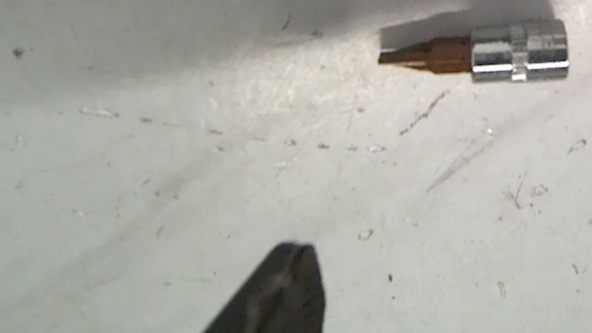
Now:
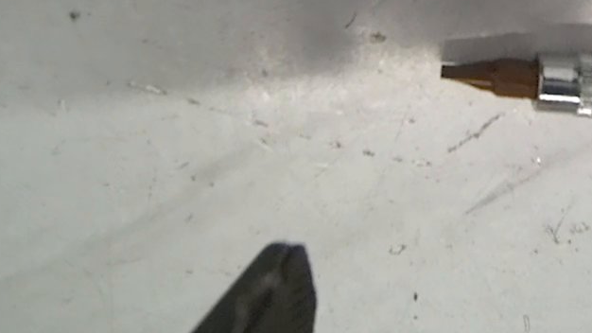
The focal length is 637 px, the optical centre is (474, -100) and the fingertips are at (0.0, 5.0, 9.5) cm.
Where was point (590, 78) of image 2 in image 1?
[520, 46]
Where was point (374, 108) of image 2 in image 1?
[322, 102]
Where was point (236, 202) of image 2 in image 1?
[203, 211]
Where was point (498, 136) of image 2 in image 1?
[446, 113]
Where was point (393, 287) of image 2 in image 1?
[368, 271]
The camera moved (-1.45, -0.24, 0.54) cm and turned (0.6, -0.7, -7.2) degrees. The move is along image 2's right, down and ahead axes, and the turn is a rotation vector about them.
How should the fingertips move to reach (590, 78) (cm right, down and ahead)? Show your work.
Same point in image 1: (520, 46)
Lens distortion: small
Without the rotation = (520, 46) rotated by (-0.6, 0.7, 7.2) degrees = (509, 58)
Parallax in x = 509 − 590 = -81 px
Pixels from centre = 509 − 474 = 35 px
Depth = (focal length × move right − pixels from centre × move ahead) ÷ parallax = (637 × (-1.45) − 35 × 0.54) ÷ (-81) = (-923.65 − 18.9) ÷ (-81) = -942.55 ÷ (-81) = 11.6 cm
Right of the camera ≈ 2.1 cm
Down from the camera ≈ 3.0 cm
Offset = (right, down, depth) − fingertips = (2.1, 3.0, 11.6) − (0.0, 5.0, 9.5) = (2.1, -2.0, 2.1) cm
Between the fingers? no
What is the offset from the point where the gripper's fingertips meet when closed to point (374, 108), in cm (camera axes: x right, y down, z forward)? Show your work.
Same point in image 1: (322, 102)
Lens distortion: small
Without the rotation = (322, 102) rotated by (-0.6, 0.7, 7.2) degrees = (305, 89)
Parallax in x = 305 − 374 = -69 px
Pixels from centre = 305 − 474 = -169 px
Depth = (focal length × move right − pixels from centre × move ahead) ÷ parallax = (637 × (-1.45) − (-169) × 0.54) ÷ (-69) = (-923.65 − (-91.26)) ÷ (-69) = -832.39 ÷ (-69) = 12.1 cm
Right of the camera ≈ -1.9 cm
Down from the camera ≈ 3.7 cm
Offset = (right, down, depth) − fingertips = (-1.9, 3.7, 12.1) − (0.0, 5.0, 9.5) = (-1.9, -1.3, 2.6) cm
Between the fingers? no
